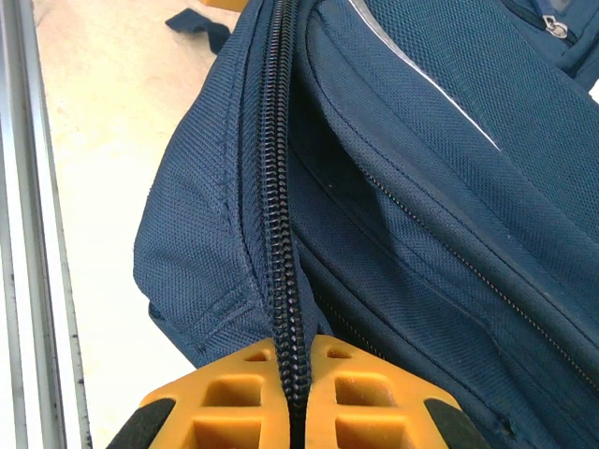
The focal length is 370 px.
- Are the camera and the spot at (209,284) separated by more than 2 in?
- Yes.
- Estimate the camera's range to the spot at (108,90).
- 11.7 in.
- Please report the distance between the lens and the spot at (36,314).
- 10.4 in.
